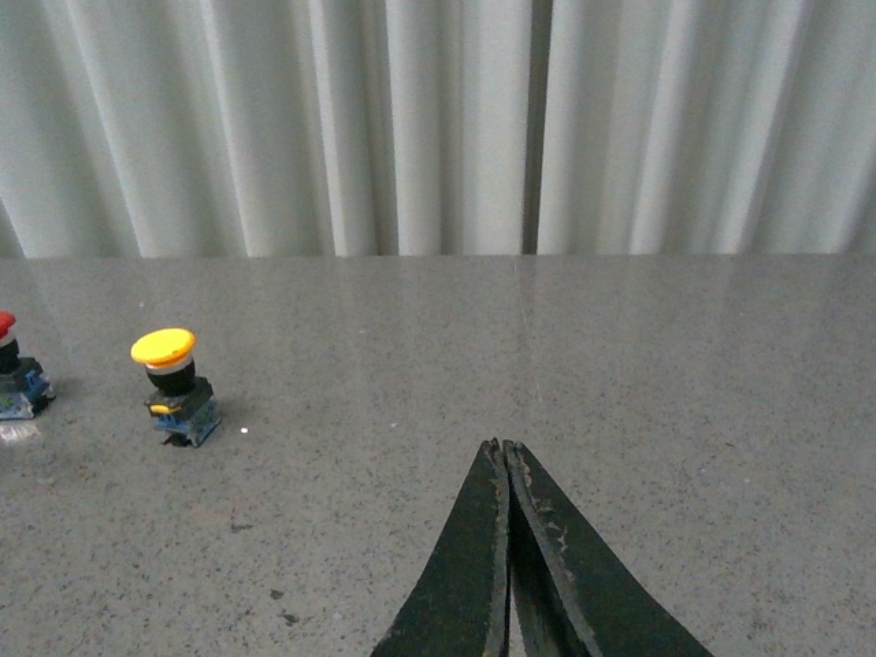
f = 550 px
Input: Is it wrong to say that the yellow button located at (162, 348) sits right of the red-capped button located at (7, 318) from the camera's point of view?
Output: no
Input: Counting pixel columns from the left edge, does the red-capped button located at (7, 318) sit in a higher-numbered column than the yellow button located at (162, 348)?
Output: no
